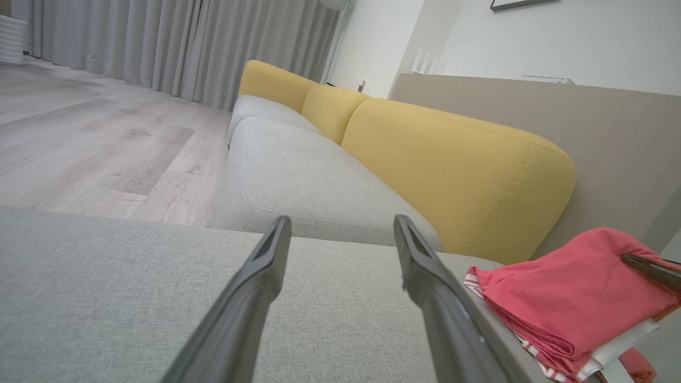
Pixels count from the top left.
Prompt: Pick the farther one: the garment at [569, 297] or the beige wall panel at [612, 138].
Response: The beige wall panel

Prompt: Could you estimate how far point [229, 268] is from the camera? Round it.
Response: 26 centimeters

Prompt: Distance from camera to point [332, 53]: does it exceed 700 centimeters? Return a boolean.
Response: False

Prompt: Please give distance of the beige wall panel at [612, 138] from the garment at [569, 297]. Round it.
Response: 68 centimeters

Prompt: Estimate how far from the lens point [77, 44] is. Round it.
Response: 246 centimeters

